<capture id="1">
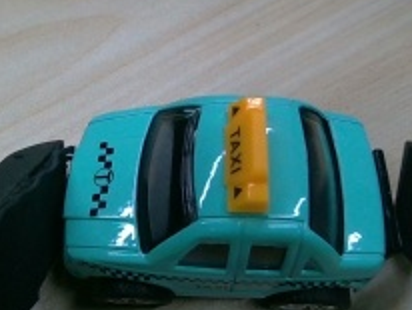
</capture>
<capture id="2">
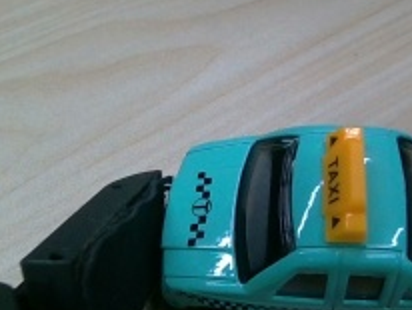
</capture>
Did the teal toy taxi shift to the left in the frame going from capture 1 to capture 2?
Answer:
no
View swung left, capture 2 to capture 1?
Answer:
no
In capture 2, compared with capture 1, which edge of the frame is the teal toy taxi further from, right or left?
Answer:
left
